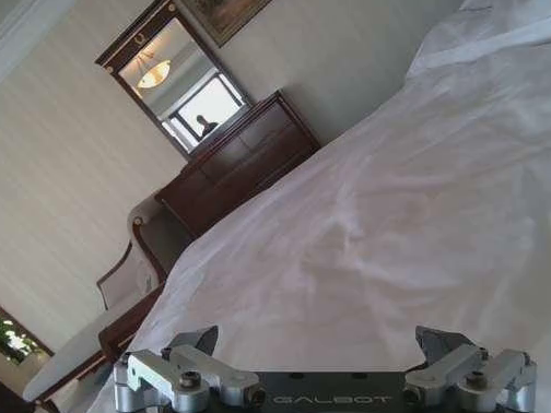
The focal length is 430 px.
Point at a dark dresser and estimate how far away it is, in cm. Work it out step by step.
Position in the image: (269, 141)
Edges: (175, 214), (299, 117)
Span in the image = √((299 − 175)² + (214 − 117)²) = 157 px
True span ≈ 112.9 cm
Distance = focal length × true span / span in the image = 430 × 112.9 / 157 = 309.2 cm
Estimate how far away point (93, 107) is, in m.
3.327
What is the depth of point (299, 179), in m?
1.214
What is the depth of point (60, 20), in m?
3.109
